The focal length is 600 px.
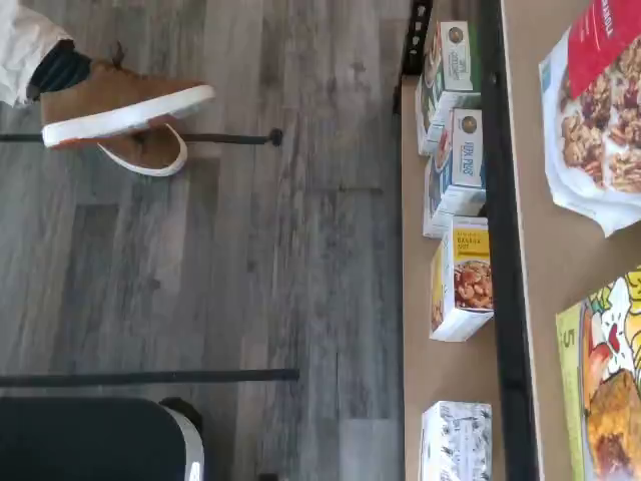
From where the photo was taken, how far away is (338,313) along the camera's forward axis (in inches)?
41.42

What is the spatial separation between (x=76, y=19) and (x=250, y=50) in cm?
37.5

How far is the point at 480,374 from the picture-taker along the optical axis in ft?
3.105

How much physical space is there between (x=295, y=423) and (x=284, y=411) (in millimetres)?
27

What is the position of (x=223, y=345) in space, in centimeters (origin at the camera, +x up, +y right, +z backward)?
(-16.1, -18.1, -104.0)

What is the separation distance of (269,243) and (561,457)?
707 mm

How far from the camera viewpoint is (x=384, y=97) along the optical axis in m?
1.188

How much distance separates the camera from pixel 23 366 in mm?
1045

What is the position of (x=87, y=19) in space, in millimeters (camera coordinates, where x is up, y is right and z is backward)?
(481, -502, -1263)

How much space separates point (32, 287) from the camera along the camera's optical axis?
1084 millimetres

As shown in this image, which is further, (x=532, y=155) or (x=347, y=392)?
(x=347, y=392)

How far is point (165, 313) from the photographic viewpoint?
106.1 centimetres

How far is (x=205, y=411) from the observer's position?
3.311 ft

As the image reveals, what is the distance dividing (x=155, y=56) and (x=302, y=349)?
2.188ft

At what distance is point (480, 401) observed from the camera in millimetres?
934

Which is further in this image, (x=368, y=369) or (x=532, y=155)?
(x=368, y=369)

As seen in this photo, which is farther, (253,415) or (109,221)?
(109,221)
